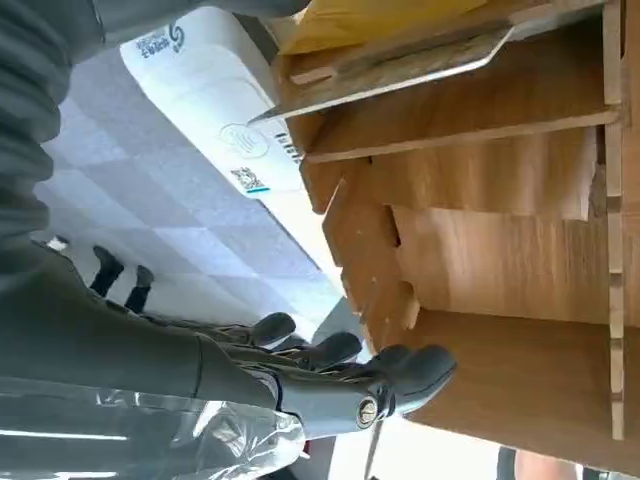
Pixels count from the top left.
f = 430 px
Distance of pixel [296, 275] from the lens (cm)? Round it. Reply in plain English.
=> The picture puts pixel [296, 275] at a depth of 238 cm.
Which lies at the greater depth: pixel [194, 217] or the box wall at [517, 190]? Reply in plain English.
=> Of pixel [194, 217] and the box wall at [517, 190], the one sitting further away is pixel [194, 217].
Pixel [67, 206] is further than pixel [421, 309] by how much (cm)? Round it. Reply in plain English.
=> The extra depth of pixel [67, 206] over pixel [421, 309] is 249 cm.
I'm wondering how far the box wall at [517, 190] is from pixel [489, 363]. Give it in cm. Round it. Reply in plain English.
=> As the crow flies, pixel [489, 363] to the box wall at [517, 190] is 9 cm.
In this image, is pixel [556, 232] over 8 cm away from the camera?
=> yes
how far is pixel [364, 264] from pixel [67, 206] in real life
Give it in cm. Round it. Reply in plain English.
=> In the real scene, pixel [67, 206] and pixel [364, 264] are separated by 299 cm, point to point.
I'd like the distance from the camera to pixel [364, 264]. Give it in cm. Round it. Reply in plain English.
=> The depth at pixel [364, 264] is 20 cm.
